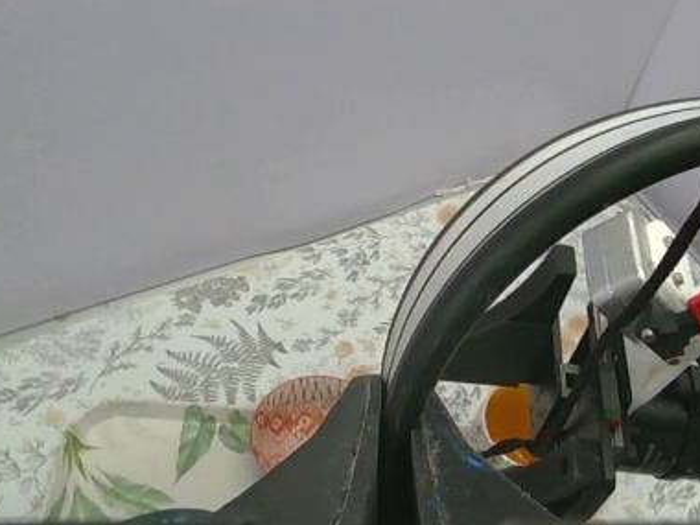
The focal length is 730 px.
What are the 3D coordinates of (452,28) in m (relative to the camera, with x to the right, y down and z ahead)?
(0.103, -0.234, 0.735)

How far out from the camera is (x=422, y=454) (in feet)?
0.344

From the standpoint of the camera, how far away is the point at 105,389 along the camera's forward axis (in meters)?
0.701

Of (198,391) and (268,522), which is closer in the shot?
(268,522)

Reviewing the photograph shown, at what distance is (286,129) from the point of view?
734 mm

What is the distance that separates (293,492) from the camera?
8.9cm

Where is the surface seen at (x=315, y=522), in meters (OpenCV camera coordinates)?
(-0.004, 0.029, 0.078)

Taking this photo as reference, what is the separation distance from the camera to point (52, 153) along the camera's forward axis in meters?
0.633

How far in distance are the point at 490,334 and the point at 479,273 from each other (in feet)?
0.884

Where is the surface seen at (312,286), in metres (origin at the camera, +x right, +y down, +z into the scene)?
(-0.040, 0.027, 0.800)

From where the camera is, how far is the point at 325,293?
0.795 metres

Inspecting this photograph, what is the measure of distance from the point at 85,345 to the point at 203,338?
114 millimetres

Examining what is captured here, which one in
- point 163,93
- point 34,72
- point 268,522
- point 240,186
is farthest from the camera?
point 240,186

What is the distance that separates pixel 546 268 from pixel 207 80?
0.402 m

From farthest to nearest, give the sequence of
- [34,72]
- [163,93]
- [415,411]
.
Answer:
[163,93] > [34,72] > [415,411]

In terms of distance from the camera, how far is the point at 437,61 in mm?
758

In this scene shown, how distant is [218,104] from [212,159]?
63 mm

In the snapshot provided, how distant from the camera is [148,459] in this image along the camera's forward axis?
65.4 cm

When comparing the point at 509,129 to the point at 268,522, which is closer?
the point at 268,522

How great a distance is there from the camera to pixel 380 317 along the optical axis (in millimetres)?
781

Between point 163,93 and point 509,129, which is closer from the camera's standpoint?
point 163,93

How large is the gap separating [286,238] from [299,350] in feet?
0.523

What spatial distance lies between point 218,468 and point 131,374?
135 mm
